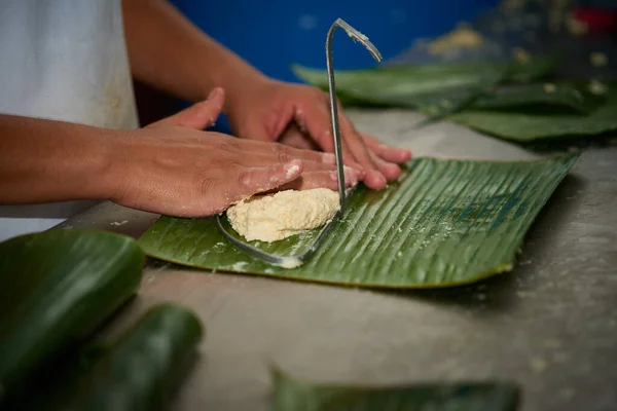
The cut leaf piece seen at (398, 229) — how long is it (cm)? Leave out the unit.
33.5

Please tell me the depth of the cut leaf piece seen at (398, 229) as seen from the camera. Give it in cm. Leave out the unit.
82.6

